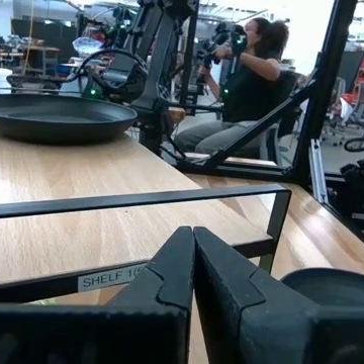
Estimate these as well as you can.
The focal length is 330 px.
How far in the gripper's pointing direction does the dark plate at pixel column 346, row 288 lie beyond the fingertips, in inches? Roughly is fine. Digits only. 9
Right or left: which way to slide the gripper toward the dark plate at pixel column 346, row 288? right
